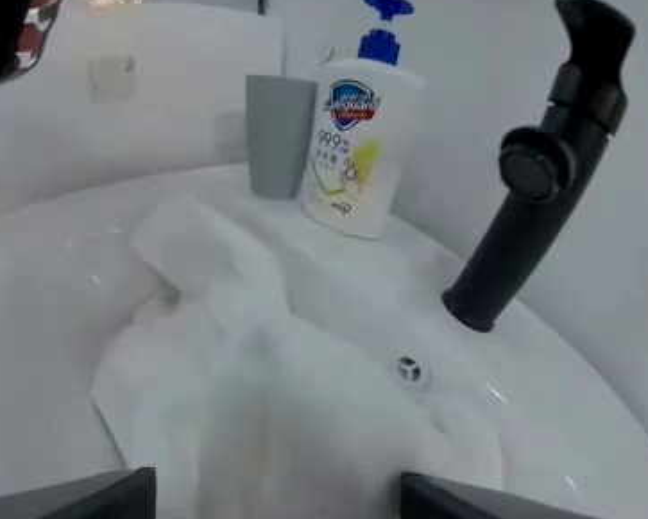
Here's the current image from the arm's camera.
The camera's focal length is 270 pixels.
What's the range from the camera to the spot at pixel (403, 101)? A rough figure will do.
Approximately 20 centimeters.
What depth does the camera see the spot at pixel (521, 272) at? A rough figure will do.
Approximately 17 centimeters.
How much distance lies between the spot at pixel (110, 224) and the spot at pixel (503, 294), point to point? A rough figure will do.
Approximately 33 centimeters.
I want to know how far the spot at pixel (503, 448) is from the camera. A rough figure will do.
Approximately 12 centimeters.
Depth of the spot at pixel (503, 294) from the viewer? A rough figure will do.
Approximately 18 centimeters.
